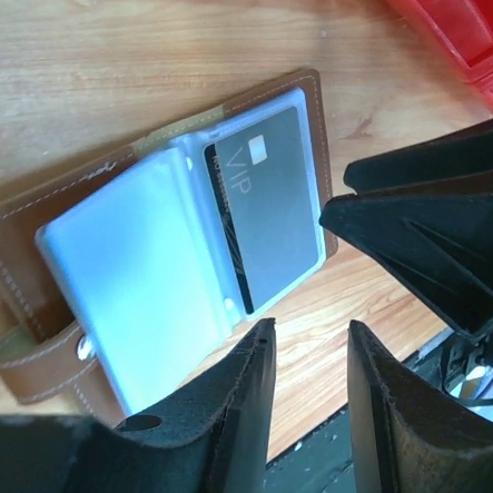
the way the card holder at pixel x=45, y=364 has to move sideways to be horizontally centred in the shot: right.
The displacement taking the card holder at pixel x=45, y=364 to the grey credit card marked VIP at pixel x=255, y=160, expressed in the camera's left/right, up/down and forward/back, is 6.0 cm right, 7.6 cm up and 5.2 cm forward.
